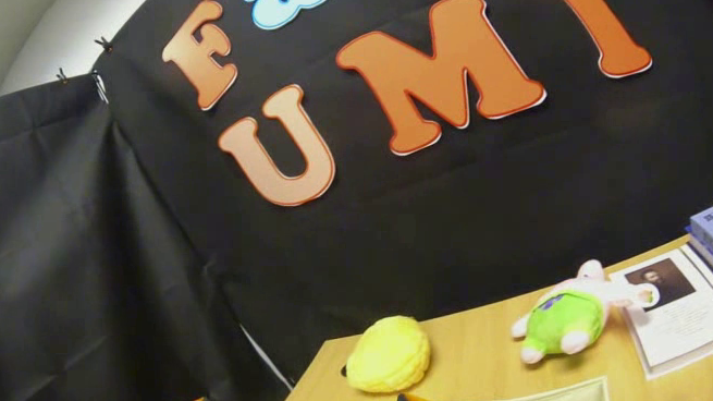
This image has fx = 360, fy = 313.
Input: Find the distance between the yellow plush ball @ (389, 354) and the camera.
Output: about 558 mm
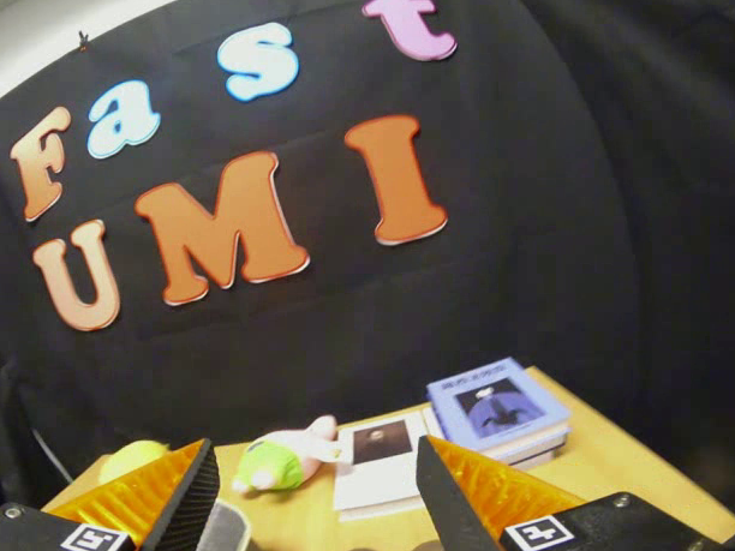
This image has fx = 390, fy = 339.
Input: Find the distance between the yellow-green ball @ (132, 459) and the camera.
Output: about 576 mm
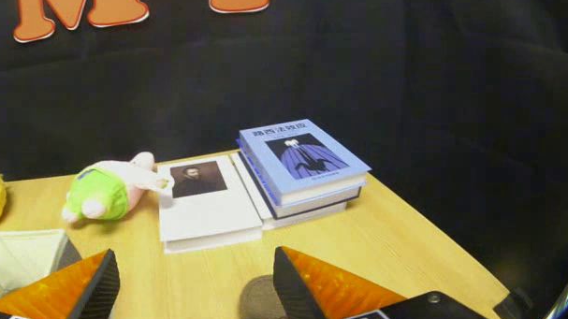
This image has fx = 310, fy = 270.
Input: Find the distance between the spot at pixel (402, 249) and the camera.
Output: about 454 mm
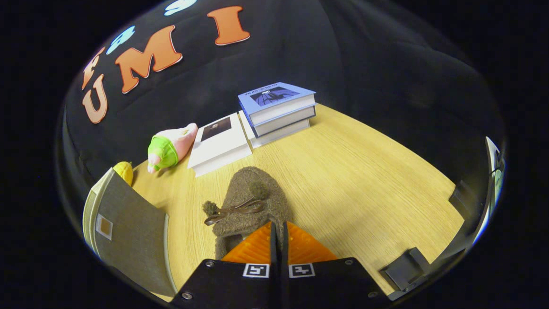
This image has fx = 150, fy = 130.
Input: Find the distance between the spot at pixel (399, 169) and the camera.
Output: about 214 mm
